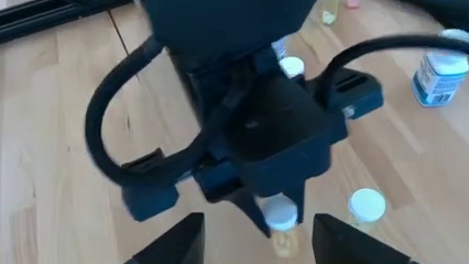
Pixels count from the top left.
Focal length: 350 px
How much is the width of the white cap @ 367,201?
=> 2.8 cm
